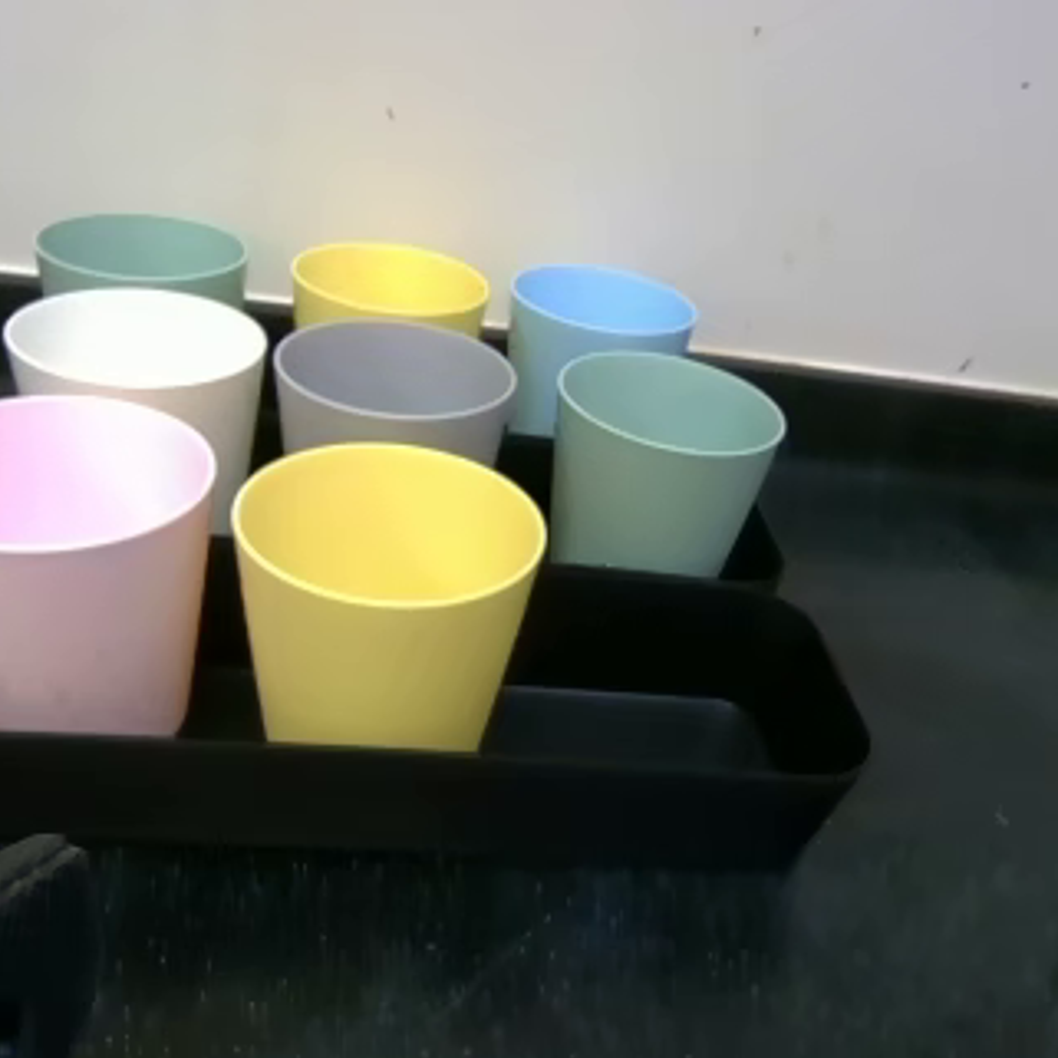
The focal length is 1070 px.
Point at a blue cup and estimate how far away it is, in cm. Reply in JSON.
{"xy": [604, 301], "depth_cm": 44.5}
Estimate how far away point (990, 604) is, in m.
0.445
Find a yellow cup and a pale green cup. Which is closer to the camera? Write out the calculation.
Yellow cup: at (390, 538), depth ~ 29.4 cm
Pale green cup: at (631, 499), depth ~ 32.8 cm
Comparison: 29.4 < 32.8
Closer to the camera: yellow cup
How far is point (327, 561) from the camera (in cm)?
28.9
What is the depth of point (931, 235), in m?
0.474
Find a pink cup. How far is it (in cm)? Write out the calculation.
Pixel: (47, 489)
Opposite edges: (34, 731), (47, 398)
Apparent size = sqrt((47 - 34)**2 + (731 - 398)**2) = 333 px
Real size ~ 8.6 cm
Depth = focal length * real size / apparent size = 1070 * 8.6 / 333 = 27.6 cm
